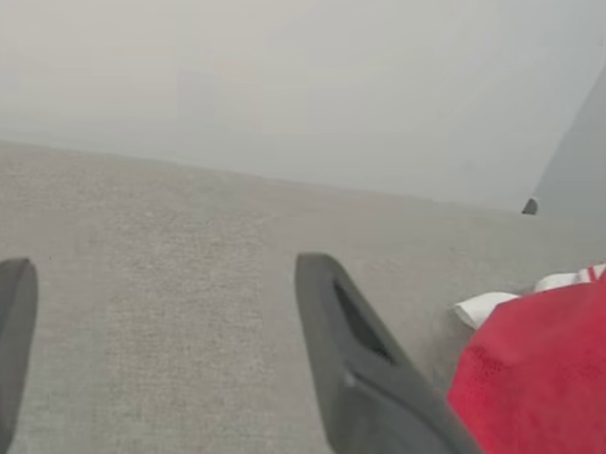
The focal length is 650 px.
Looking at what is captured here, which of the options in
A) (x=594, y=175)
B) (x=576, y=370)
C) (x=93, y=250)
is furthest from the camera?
(x=594, y=175)

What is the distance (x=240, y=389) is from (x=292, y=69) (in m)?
0.46

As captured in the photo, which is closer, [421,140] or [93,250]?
[93,250]

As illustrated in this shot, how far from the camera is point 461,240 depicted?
1.634ft

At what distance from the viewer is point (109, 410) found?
0.868 ft

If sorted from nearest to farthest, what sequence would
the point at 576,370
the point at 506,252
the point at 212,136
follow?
the point at 576,370 → the point at 506,252 → the point at 212,136

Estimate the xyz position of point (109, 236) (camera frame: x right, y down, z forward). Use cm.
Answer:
(-11.1, 0.5, 36.5)

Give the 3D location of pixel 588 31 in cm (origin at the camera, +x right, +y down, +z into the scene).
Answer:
(30.2, -21.2, 75.7)

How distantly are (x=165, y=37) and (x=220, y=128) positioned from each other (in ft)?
0.39

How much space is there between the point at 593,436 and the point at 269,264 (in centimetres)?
18.8

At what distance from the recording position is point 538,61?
76.1 cm

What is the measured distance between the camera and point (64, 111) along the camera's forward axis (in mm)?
643

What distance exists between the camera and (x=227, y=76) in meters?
0.67

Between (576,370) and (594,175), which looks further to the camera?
(594,175)

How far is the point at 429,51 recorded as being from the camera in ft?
2.36

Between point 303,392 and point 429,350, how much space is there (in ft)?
0.28

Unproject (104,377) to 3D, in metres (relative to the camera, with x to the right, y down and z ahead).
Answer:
(-0.087, 0.066, 0.277)

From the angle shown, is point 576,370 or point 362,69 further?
point 362,69

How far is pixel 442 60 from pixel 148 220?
448mm

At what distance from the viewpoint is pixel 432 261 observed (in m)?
0.45

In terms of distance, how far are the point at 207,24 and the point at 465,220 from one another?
308 mm

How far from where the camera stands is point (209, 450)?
0.27 meters

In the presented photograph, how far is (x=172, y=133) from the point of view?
691 millimetres
